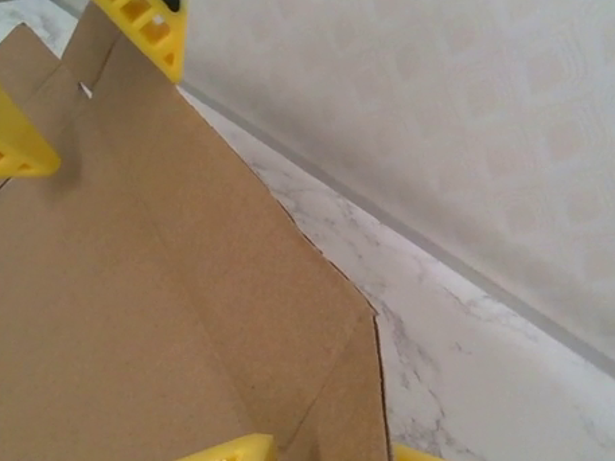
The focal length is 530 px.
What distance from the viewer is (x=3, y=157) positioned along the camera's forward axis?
233 mm

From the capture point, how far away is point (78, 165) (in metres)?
0.249

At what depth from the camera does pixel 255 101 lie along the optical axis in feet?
1.785

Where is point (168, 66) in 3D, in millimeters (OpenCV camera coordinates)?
(-57, -68, 223)

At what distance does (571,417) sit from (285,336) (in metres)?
0.281

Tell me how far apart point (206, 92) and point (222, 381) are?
470 millimetres

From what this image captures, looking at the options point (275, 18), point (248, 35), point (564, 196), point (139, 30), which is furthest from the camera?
point (248, 35)

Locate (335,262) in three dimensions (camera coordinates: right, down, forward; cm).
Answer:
(2.2, 2.5, 40.6)

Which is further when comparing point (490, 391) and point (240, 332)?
point (490, 391)

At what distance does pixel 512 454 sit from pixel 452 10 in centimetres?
29.0

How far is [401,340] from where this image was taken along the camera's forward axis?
360mm

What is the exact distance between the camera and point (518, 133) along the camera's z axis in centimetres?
37.0

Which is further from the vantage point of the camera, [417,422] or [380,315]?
[380,315]

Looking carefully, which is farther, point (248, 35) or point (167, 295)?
point (248, 35)

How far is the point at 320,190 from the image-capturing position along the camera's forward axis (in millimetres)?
469

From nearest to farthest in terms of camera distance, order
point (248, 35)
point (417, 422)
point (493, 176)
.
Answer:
1. point (417, 422)
2. point (493, 176)
3. point (248, 35)

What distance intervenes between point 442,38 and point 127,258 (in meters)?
0.279

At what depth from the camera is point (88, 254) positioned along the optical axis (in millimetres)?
224

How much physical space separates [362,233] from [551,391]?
0.599 feet

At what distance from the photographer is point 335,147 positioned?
0.496 meters

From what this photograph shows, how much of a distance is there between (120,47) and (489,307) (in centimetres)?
30.5

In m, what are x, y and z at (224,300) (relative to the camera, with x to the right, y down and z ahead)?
(-0.025, 0.021, 0.159)

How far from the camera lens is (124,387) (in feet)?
0.603
